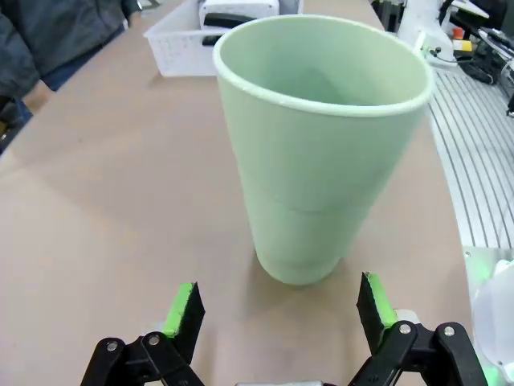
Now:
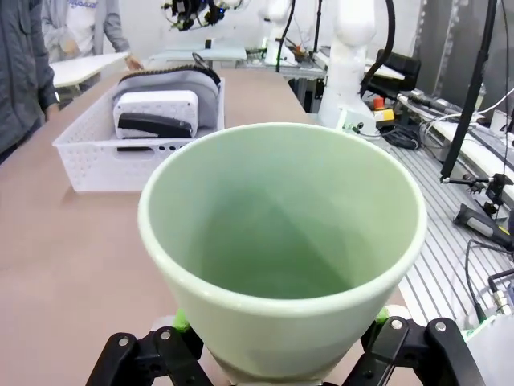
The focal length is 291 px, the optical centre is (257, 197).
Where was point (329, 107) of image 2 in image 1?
[408, 27]
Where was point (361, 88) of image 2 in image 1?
[440, 15]
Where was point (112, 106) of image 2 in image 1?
[198, 8]
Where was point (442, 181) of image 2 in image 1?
[508, 114]
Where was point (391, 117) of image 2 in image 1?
[469, 49]
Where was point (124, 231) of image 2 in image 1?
[207, 106]
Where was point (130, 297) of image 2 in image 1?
[208, 155]
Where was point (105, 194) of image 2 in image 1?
[191, 78]
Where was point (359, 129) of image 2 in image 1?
[436, 53]
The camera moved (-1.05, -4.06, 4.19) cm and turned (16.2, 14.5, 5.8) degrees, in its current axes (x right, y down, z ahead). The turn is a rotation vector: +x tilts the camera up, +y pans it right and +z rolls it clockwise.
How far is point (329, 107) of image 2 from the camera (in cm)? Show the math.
Match in image 1: (408, 27)
Lens distortion: too large to triangulate
Depth ≈ 83.9 cm
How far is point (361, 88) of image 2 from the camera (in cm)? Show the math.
Match in image 1: (440, 15)
Lens distortion: too large to triangulate
Depth ≈ 80.7 cm
